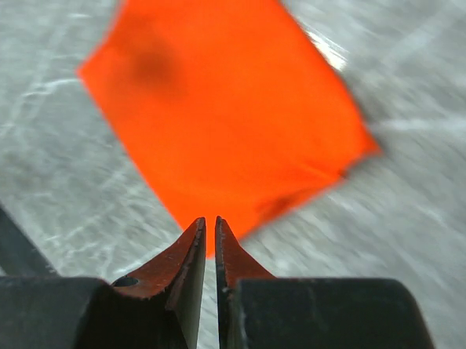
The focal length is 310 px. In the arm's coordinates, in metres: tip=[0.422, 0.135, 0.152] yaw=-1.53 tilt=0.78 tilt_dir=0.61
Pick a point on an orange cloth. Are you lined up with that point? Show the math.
Orange cloth: pixel (234, 119)
Where the gripper would land if it went straight down: (283, 180)
Error right in the image ≈ -0.048 m
Error up in the image ≈ 0.047 m
Image right, in the arm's axes = (cos(yaw), sin(yaw)) = (cos(-1.53), sin(-1.53)) = (0.041, -0.999)
Image up, in the arm's axes = (-sin(yaw), cos(yaw)) = (0.999, 0.041)
Move = error right × image right + error up × image up = -0.048 × (0.041, -0.999) + 0.047 × (0.999, 0.041) = (0.045, 0.050) m
Goal = tip + move = (0.422, 0.135) + (0.045, 0.050) = (0.467, 0.185) m
Distance to move = √(0.045² + 0.050²) = 0.067 m
Lined up (within 0.02 m)? 0.067 ≥ 0.02, so no
